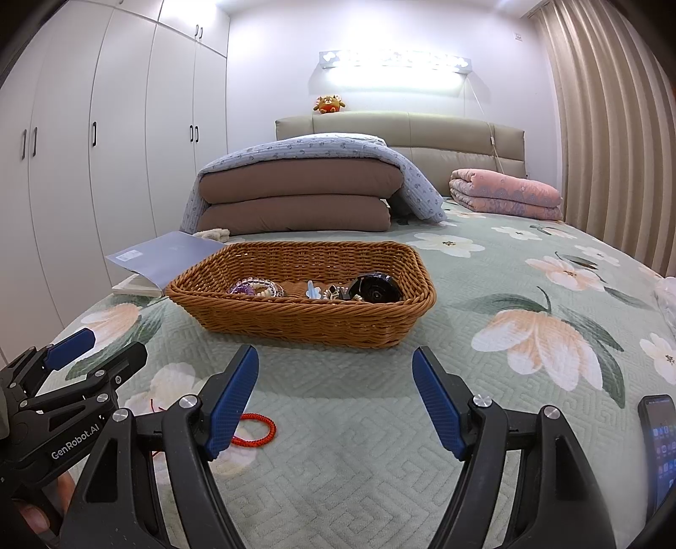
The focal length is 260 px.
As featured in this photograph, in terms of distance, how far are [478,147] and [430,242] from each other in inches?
56.53

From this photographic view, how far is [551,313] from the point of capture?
274mm

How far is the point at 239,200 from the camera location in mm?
735

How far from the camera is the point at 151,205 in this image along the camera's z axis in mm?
1144

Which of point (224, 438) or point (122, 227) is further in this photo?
point (122, 227)

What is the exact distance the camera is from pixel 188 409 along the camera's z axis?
0.064 m

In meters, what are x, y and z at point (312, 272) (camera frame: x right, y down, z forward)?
(-0.037, -0.013, 0.382)

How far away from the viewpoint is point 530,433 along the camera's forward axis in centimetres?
5.4

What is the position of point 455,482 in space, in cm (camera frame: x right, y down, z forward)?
(7.4, 12.7, 11.4)

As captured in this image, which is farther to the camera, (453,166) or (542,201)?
(453,166)

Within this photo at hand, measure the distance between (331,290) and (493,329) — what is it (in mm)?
201

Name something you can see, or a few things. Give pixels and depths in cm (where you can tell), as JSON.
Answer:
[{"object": "phone", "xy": [659, 448]}, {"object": "brown wicker basket", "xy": [304, 321], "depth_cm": 23.5}, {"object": "green floral quilt", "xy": [507, 338], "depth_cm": 24.2}, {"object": "red cord bracelet", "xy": [256, 431]}]

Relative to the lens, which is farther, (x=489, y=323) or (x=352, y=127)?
(x=352, y=127)

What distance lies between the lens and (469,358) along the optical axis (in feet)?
0.734

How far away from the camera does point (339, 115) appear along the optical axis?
1539 mm

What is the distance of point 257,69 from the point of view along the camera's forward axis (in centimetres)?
154.7

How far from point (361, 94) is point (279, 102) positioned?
63.7 centimetres

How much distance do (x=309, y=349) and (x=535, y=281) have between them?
413 mm
